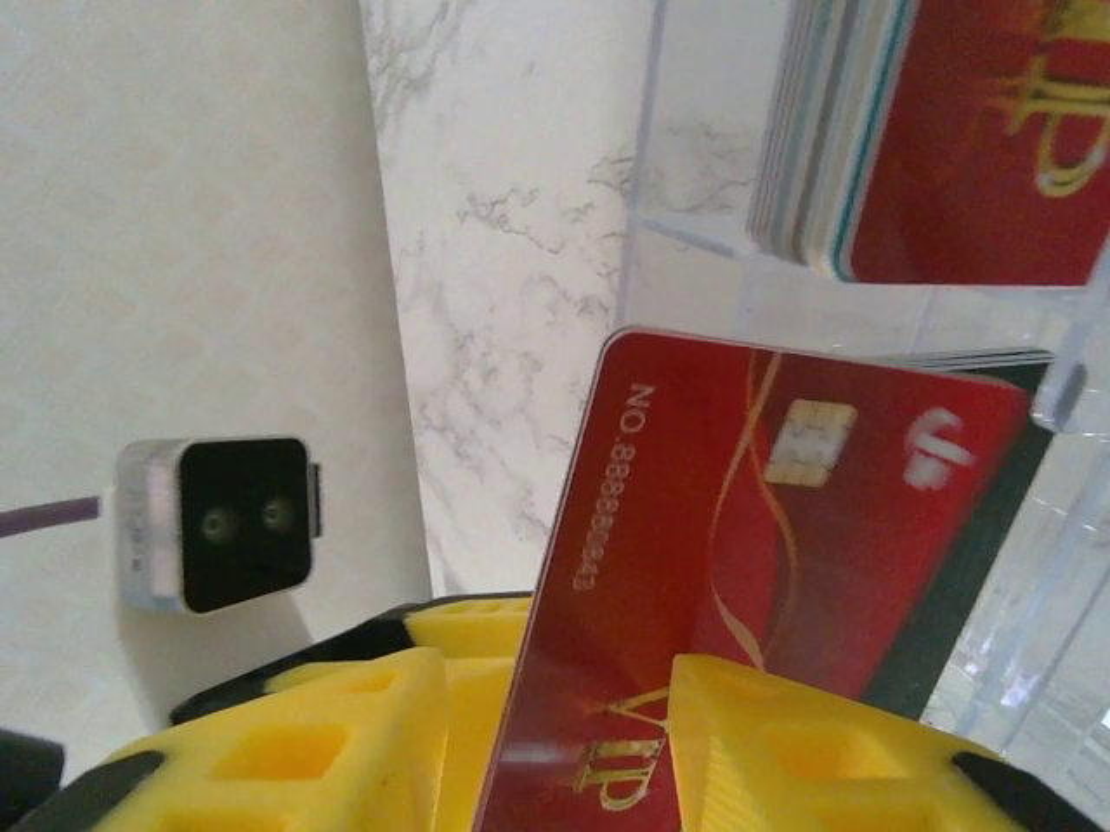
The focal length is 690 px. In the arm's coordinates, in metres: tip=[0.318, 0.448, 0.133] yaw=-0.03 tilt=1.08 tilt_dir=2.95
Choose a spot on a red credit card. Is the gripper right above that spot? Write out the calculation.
Red credit card: pixel (765, 503)
Spot straight below the gripper: (1036, 519)
Error right in the image ≈ 0.014 m, after correcting for the viewing angle (in raw pixels, the point is left of the landing spot)
Error up in the image ≈ 0.028 m
Image right, in the arm's axes = (cos(yaw), sin(yaw)) = (cos(-0.03), sin(-0.03)) = (1.000, -0.030)
Image up, in the arm's axes = (-sin(yaw), cos(yaw)) = (0.030, 1.000)
Move = error right × image right + error up × image up = 0.014 × (1.000, -0.030) + 0.028 × (0.030, 1.000) = (0.015, 0.028) m
Goal = tip + move = (0.318, 0.448) + (0.015, 0.028) = (0.333, 0.476) m
Length of the move = √(0.015² + 0.028²) = 0.032 m
Lined up (within 0.02 m)? 0.032 ≥ 0.02, so no
